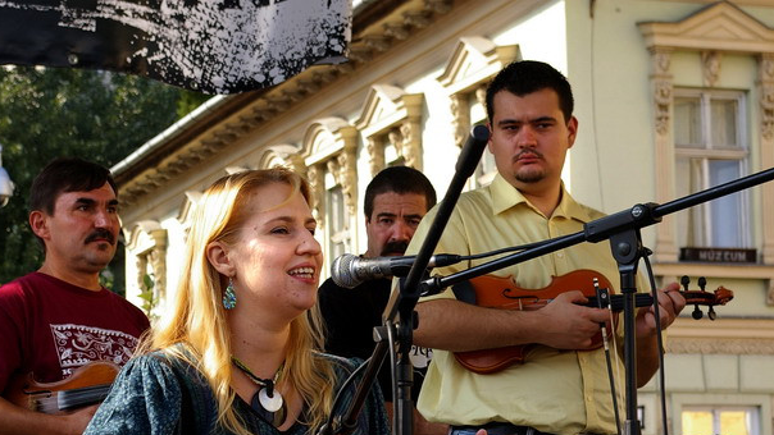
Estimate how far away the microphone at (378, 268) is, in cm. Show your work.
Opposite edges: (333, 261), (460, 261)
Physical size parallel to the image plane ≈ 25.8 cm
Size in the image = 460 - 333 = 127 px
Focal length ≈ 1550 px
Depth = focal length × physical size / size in the image = 1550 × 25.8 / 127 = 314.9 cm
